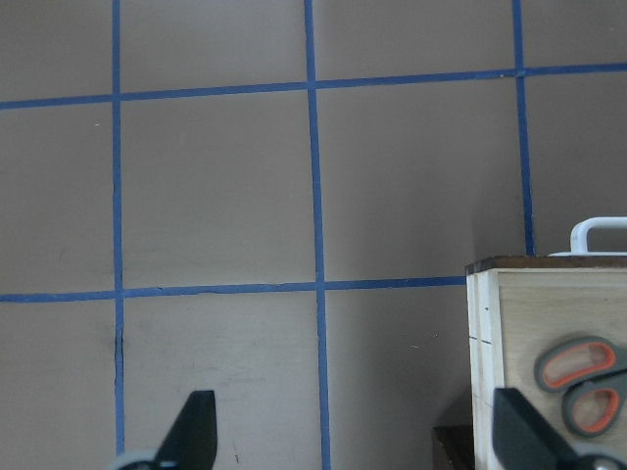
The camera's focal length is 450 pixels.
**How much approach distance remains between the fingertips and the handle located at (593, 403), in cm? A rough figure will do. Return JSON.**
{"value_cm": 22}

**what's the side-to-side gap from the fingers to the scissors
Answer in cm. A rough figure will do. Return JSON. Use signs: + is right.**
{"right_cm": 22}

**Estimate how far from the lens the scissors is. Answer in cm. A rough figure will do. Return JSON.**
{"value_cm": 39}

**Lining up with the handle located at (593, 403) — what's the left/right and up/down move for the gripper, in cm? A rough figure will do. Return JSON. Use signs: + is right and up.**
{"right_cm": 23, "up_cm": -11}

